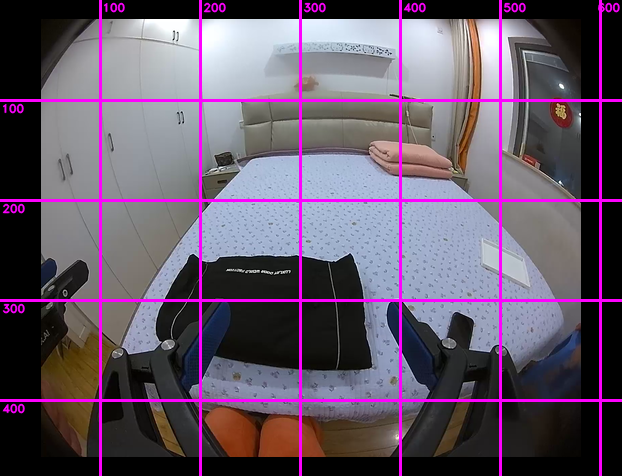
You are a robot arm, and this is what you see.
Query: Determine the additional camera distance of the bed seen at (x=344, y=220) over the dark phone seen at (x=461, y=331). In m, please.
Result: 0.435
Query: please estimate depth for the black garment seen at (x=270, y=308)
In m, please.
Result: 0.496
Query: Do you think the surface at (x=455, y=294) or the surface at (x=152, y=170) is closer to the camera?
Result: surface at (x=455, y=294)
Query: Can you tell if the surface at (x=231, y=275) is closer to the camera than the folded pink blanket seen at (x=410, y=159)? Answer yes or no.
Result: yes
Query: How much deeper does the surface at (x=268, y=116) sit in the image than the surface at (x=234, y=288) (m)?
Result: 1.262
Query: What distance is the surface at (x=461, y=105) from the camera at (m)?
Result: 1.469
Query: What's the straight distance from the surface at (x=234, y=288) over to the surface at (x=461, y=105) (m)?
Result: 2.708
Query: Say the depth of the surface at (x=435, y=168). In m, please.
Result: 1.382
